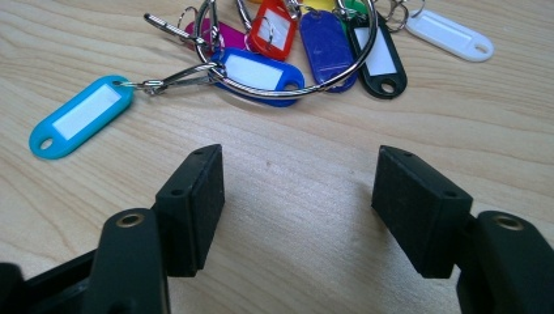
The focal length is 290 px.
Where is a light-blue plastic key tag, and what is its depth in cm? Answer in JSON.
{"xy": [85, 114], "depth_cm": 12.3}
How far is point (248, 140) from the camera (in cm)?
12.2
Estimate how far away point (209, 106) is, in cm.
13.1
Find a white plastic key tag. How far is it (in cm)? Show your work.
Pixel: (448, 35)
Edge pixels: (409, 17), (491, 55)
Size in pixels = √((491 − 409)² + (55 − 17)²) = 90 px
Physical size ≈ 4.6 cm
Depth = focal length × physical size ÷ size in pixels = 290 × 4.6 ÷ 90 = 14.8 cm
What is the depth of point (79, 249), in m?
0.101
